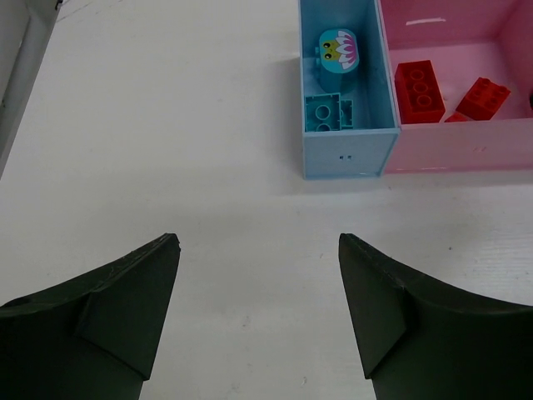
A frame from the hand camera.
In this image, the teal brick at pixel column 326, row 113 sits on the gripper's right.
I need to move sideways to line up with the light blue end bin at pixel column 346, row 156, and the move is 0.07 m to the right.
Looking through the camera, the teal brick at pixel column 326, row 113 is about 0.29 m away.
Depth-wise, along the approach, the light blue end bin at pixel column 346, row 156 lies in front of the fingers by 0.13 m.
